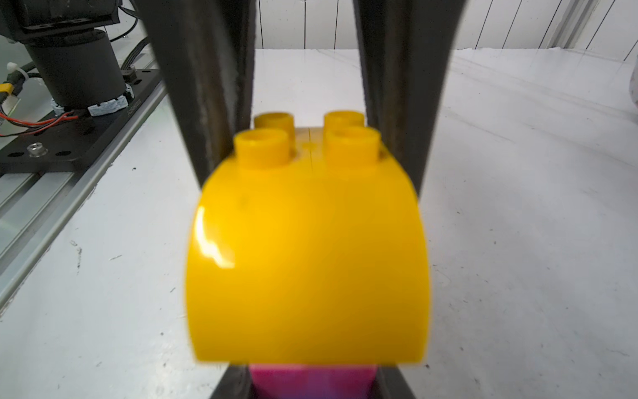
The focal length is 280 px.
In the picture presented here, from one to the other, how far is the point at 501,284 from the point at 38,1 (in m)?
0.345

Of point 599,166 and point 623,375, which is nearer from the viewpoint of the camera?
point 623,375

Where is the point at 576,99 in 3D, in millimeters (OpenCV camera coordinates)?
(320, -116, 357)

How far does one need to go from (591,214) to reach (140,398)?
0.937 ft

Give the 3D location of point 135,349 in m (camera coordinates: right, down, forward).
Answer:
(-0.082, 0.062, 0.124)

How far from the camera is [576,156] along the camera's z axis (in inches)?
10.16

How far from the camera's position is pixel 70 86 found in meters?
0.235

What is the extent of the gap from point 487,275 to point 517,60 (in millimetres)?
473

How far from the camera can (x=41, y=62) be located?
222mm

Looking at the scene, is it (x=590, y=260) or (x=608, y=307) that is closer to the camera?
(x=608, y=307)

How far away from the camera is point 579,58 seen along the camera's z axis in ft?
1.612

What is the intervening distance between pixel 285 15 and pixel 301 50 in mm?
89

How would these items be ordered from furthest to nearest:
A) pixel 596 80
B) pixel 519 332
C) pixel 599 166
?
pixel 596 80, pixel 599 166, pixel 519 332

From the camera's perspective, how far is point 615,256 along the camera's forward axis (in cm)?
17.7

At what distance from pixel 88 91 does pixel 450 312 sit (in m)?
0.323

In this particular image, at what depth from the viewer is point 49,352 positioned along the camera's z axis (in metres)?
0.121

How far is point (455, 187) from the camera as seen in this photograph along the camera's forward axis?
218 mm

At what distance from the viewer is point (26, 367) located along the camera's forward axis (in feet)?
0.381

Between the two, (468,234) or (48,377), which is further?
(468,234)

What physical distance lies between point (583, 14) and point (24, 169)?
33.70 inches

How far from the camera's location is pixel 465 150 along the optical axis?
258 mm

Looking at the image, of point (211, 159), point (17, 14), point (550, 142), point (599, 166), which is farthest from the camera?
point (550, 142)

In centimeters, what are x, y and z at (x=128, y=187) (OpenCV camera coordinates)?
(-14.1, -0.8, 20.2)
